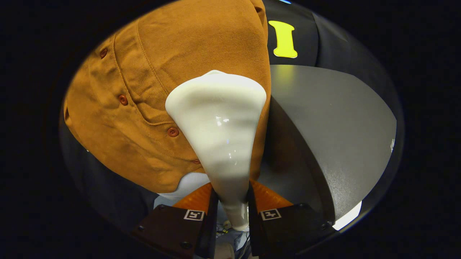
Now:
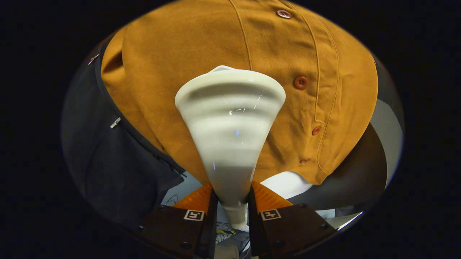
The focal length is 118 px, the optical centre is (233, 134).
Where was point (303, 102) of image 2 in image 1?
[133, 112]
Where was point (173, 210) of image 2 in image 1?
on the gripper
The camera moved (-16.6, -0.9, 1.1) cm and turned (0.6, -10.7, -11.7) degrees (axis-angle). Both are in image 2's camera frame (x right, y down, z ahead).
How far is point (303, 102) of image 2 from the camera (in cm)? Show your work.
Same point in image 1: (133, 112)
Lens distortion: too large to triangulate
Estimated depth ≈ 10.8 cm
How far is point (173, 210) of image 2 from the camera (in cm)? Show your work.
Same point in image 1: it moves with the camera, so can't triangulate
Estimated depth ≈ 6.2 cm
